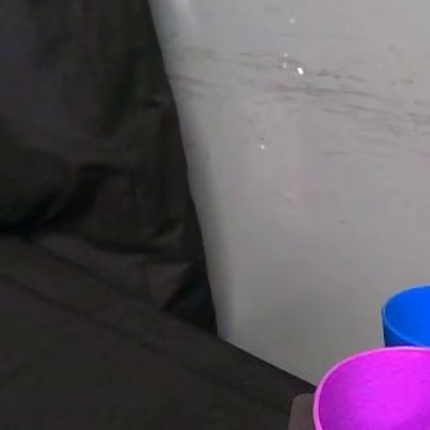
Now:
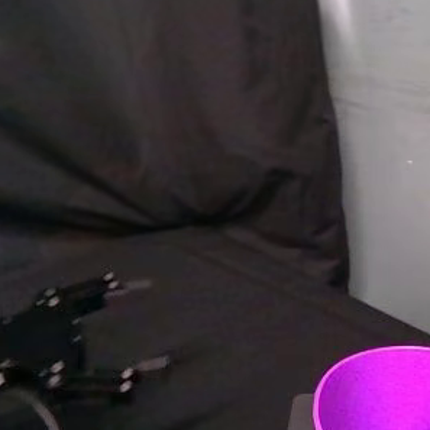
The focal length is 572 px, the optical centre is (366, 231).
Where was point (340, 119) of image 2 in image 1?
[183, 99]
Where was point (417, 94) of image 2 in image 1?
[262, 69]
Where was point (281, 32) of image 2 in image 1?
out of view
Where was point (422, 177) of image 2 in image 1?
[276, 164]
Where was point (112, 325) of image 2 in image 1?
out of view
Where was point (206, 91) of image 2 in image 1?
out of view
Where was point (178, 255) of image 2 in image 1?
out of view
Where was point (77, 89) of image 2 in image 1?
out of view
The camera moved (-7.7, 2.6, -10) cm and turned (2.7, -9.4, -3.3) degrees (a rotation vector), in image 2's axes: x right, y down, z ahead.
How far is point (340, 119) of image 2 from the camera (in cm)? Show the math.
Same point in image 1: (183, 99)
Lens distortion: small
With the camera's turn undone = (183, 99) rotated by (-2.7, 9.4, 3.3) degrees = (290, 124)
Parallax in x = 290 - 340 = -50 px
Pixels from centre = 290 - 366 = -76 px
Depth = (focal length × move right - pixels from centre × move ahead) / parallax = (572 × (-7.7) - (-76) × (-10)) / (-50) = (-4404.4 - 760) / (-50) = -5164.4 / (-50) = 103.3 cm
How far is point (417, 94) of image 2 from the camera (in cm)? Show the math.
Same point in image 1: (262, 69)
Lens distortion: small
With the camera's turn undone = (262, 69) rotated by (-2.7, 9.4, 3.3) degrees = (366, 97)
Parallax in x = 366 - 417 = -51 px
Pixels from centre = 366 - 366 = 0 px
Depth = (focal length × move right - pixels from centre × move ahead) / parallax = (572 × (-7.7) - 0 × (-10)) / (-51) = (-4404.4 - 0) / (-51) = -4404.4 / (-51) = 86.4 cm
